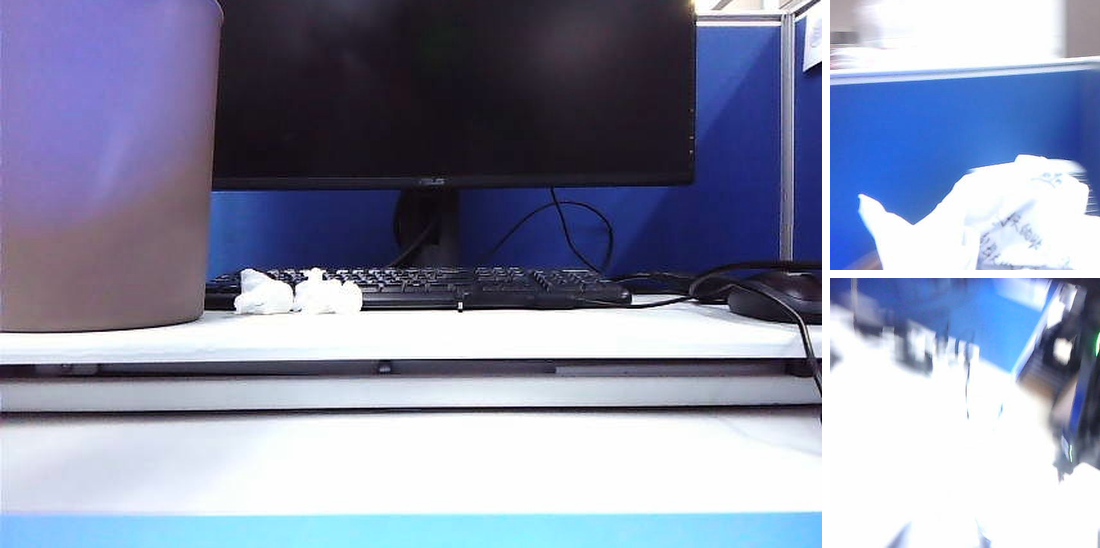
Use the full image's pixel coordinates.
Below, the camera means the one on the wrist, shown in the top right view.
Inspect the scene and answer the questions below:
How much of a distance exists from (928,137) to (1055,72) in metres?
0.27

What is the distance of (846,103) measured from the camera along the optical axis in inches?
23.56

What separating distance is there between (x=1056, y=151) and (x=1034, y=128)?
2.81 inches

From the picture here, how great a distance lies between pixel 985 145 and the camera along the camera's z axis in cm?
66.2

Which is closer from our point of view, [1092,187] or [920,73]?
[920,73]

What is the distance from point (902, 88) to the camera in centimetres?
61.0

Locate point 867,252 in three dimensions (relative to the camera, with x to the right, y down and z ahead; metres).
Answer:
(-0.186, 0.225, 0.671)

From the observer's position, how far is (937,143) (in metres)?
0.64

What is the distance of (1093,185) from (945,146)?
0.34 meters

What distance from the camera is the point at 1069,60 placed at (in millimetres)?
677

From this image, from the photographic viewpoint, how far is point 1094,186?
730 millimetres

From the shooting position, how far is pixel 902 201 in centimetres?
65.9

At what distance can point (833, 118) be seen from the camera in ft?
1.97

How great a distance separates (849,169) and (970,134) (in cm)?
22.2

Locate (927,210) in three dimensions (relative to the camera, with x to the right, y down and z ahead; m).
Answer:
(-0.073, 0.147, 0.672)

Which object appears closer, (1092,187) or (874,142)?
(874,142)

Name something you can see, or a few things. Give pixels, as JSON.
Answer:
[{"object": "large crumpled paper ball", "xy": [1028, 252]}]
